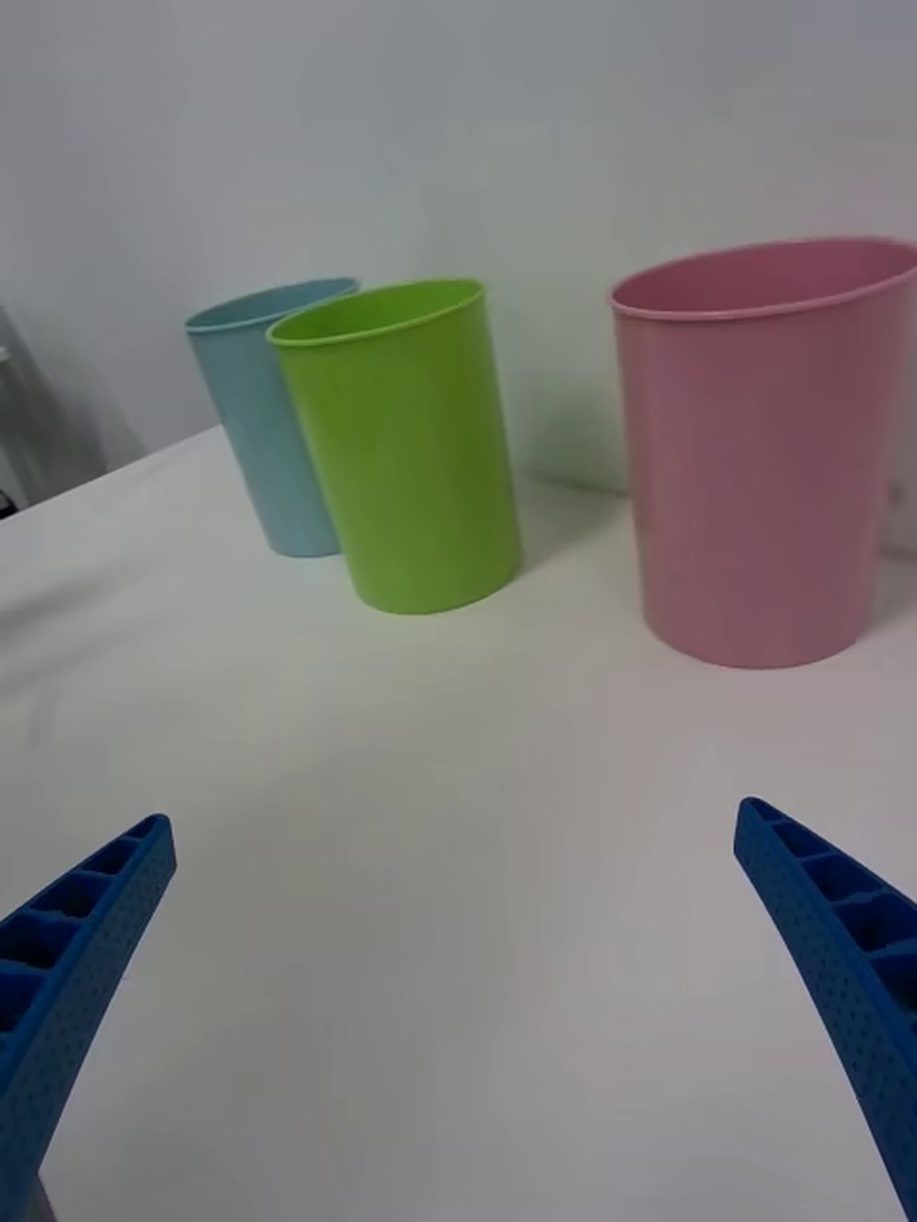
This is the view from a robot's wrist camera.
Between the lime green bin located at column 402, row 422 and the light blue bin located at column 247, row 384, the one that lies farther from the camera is the light blue bin.
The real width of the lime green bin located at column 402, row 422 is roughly 5.7 in.
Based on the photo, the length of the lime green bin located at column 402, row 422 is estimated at 10.5 in.
